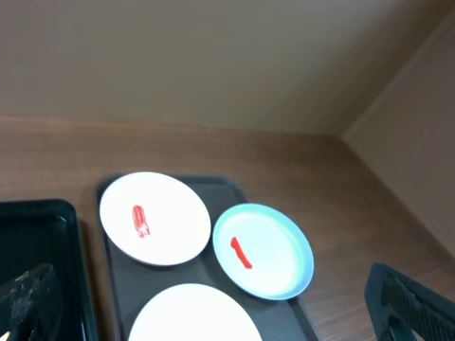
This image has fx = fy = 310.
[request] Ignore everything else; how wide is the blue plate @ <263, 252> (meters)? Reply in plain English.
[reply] From the image, the width of the blue plate @ <263, 252> is estimated at 0.187 meters.
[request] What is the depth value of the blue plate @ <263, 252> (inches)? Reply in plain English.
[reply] Looking through the camera, the blue plate @ <263, 252> is about 21.9 inches away.
